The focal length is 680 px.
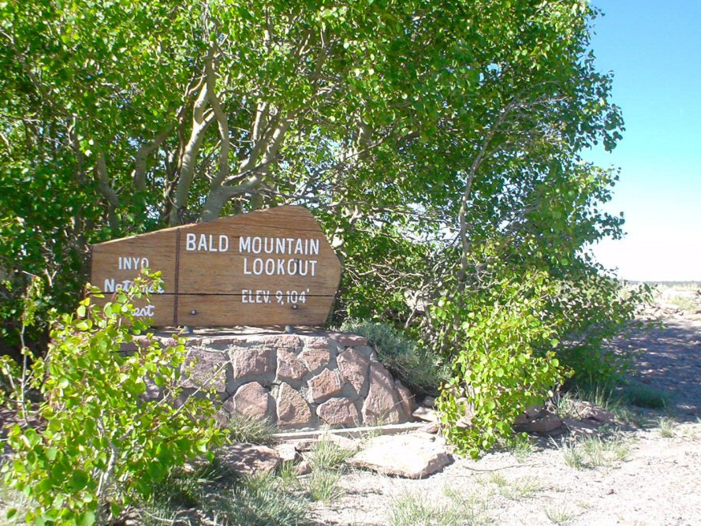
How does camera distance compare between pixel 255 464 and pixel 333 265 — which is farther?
pixel 333 265

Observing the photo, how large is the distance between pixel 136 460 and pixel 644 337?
11806mm

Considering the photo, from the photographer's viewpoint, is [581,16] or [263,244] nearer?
[263,244]

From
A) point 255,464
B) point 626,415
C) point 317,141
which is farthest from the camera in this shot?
point 317,141

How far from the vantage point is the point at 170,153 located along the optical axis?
27.6 ft

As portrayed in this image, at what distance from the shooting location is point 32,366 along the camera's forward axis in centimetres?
410

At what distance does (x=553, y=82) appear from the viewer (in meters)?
7.57

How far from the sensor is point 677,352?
12.1 meters

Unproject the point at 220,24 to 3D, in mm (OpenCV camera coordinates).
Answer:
(-1275, -2341, 6654)

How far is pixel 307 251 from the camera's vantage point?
6.63 m

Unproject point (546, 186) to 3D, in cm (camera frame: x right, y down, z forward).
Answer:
(201, -78, 697)

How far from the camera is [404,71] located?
683 cm

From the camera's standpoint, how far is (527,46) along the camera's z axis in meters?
7.73

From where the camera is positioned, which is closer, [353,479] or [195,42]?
[353,479]

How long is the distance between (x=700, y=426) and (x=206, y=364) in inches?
211

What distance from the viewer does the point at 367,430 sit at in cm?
630

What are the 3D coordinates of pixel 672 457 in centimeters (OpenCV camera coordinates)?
(289, 175, 611)

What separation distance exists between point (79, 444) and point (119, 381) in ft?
1.26

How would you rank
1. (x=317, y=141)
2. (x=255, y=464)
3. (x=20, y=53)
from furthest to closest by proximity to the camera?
(x=317, y=141) → (x=20, y=53) → (x=255, y=464)

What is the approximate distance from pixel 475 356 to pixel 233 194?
10.6 feet

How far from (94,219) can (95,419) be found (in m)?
3.65

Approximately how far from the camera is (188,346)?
19.3 feet

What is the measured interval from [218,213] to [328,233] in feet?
4.63
